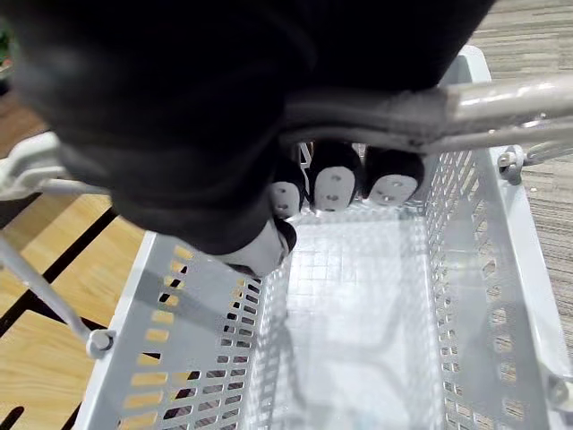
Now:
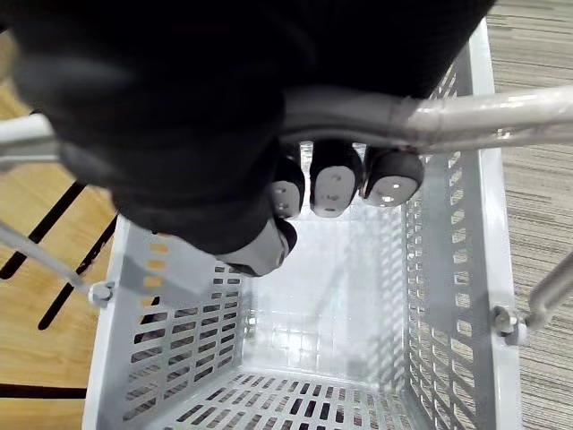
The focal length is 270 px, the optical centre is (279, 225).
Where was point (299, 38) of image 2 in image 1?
on the gripper
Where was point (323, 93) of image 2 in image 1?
on the gripper
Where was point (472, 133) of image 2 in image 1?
on the gripper
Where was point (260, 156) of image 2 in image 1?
on the gripper
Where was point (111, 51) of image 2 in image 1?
on the gripper
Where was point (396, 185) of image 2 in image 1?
on the gripper
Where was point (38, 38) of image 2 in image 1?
on the gripper
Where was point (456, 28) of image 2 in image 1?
on the gripper
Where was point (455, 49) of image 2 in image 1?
on the gripper
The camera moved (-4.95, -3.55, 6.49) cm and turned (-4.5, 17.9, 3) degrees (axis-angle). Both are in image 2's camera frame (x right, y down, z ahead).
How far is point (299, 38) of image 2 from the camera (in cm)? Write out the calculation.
In image 1: it moves with the camera, so can't triangulate
Estimated depth ≈ 4.9 cm
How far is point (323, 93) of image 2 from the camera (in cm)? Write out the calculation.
In image 1: it moves with the camera, so can't triangulate
Estimated depth ≈ 6.2 cm
